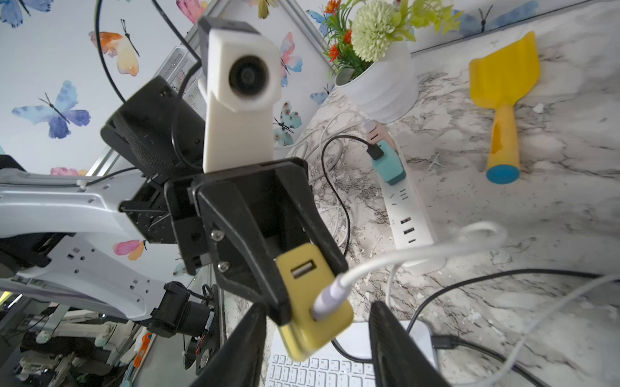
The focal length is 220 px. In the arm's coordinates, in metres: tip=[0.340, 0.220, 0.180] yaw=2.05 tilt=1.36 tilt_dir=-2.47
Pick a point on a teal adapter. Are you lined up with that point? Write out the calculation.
Teal adapter: at (388, 164)
Spot straight below the gripper: (312, 315)
Error right in the picture: about 0.029 m
Error up in the picture: about 0.195 m
Picture right, in the arm's axes = (cos(yaw), sin(yaw)) = (cos(2.05), sin(2.05)) = (-0.461, 0.887)
Picture up, in the arm's axes = (-sin(yaw), cos(yaw)) = (-0.887, -0.461)
Move = error right * picture right + error up * picture up = 0.029 * (-0.461, 0.887) + 0.195 * (-0.887, -0.461) = (-0.186, -0.064) m
Goal = tip + move = (0.340, 0.220) + (-0.186, -0.064) = (0.154, 0.156) m
Distance to move = sqrt((-0.186)^2 + (-0.064)^2) = 0.197 m
Lined up (within 0.02 m)? 0.197 >= 0.02, so no
